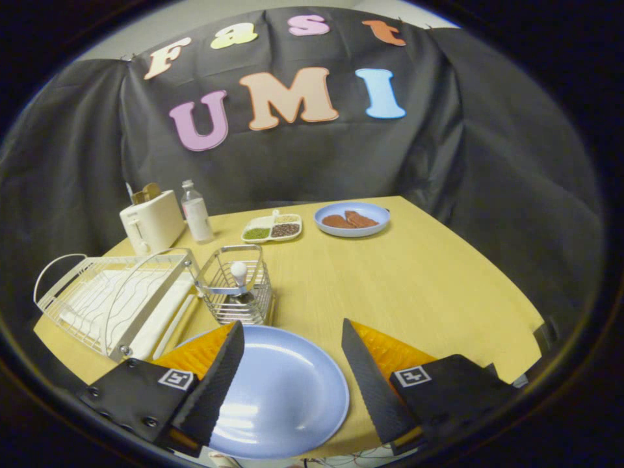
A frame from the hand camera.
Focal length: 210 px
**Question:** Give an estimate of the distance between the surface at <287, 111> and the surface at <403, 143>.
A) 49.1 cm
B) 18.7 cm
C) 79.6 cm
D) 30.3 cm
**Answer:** A) 49.1 cm

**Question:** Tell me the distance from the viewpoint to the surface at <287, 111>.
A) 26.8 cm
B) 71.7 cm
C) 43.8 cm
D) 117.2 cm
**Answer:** B) 71.7 cm

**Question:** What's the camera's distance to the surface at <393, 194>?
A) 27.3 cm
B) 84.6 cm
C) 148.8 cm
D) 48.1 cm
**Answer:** B) 84.6 cm

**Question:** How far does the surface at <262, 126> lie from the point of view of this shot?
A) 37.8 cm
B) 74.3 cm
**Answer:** B) 74.3 cm

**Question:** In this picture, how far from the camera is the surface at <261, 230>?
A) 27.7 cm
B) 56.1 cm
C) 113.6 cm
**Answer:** B) 56.1 cm

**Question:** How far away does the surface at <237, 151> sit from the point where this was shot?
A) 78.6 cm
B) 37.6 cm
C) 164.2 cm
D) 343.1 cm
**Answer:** A) 78.6 cm

